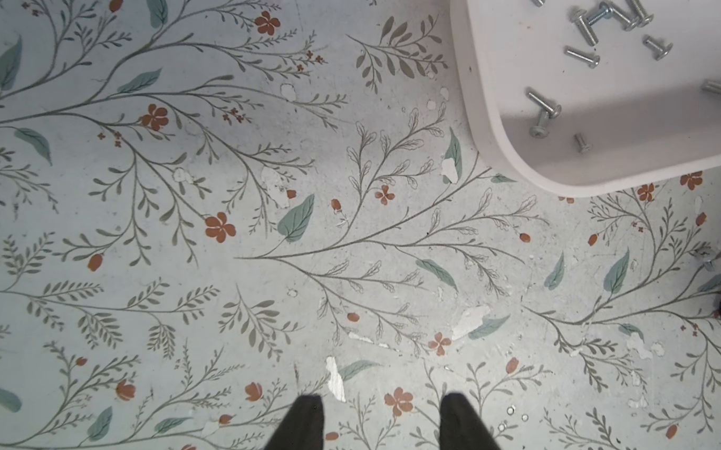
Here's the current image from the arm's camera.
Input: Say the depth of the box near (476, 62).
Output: Roughly 17.7 centimetres
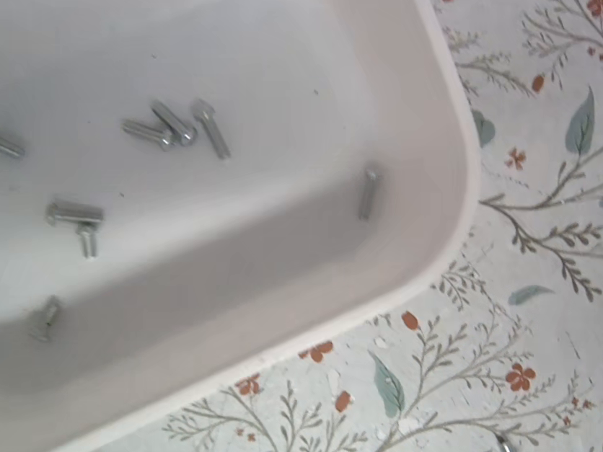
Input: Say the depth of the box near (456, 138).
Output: Roughly 18.5 centimetres
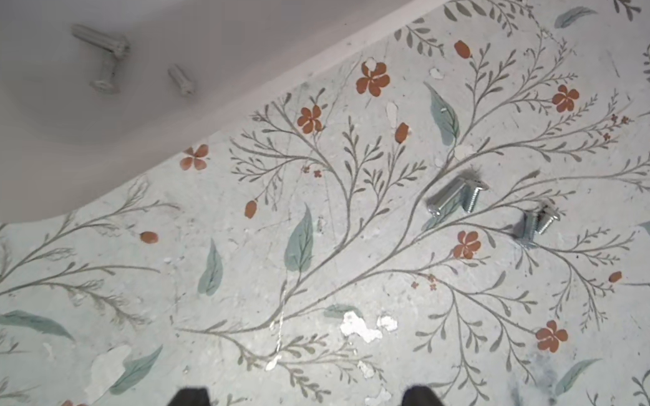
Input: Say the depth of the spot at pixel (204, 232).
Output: Roughly 20.5 centimetres
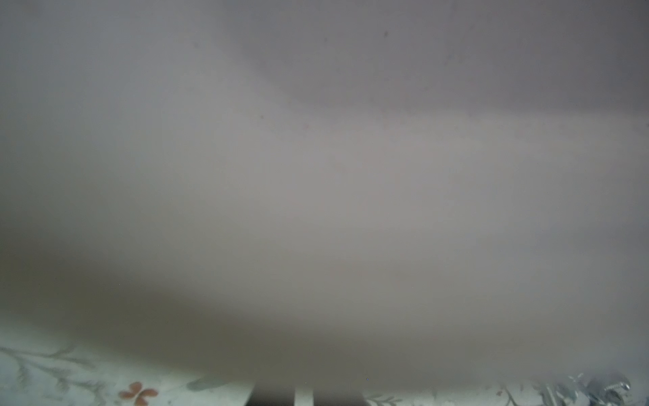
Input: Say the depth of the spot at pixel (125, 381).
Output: Roughly 9.3 centimetres
